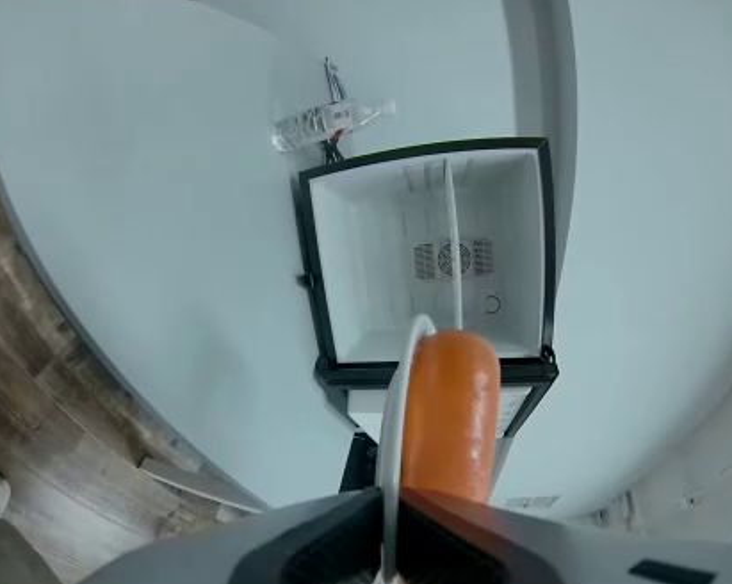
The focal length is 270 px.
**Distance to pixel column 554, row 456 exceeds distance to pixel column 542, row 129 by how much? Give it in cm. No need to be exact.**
71cm

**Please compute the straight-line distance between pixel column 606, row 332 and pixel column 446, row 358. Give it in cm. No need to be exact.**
137cm

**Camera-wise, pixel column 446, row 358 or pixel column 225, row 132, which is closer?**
Pixel column 446, row 358

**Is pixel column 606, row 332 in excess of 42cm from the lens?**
Yes

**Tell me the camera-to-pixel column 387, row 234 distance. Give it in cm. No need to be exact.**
70cm

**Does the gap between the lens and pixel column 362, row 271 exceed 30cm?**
Yes

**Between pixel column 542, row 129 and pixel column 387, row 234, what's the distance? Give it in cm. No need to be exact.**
70cm

